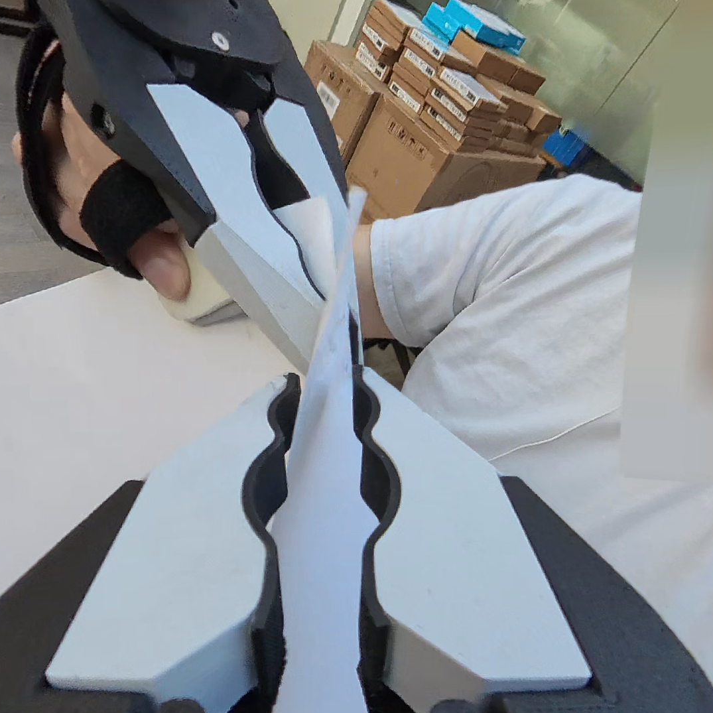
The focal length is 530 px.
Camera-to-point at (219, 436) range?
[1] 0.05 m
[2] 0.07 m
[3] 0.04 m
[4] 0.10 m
4
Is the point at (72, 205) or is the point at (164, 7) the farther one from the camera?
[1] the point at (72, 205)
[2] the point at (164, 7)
1
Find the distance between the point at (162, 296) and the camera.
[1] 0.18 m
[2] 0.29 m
1
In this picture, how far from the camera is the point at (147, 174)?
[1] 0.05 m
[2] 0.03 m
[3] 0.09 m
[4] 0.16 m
4
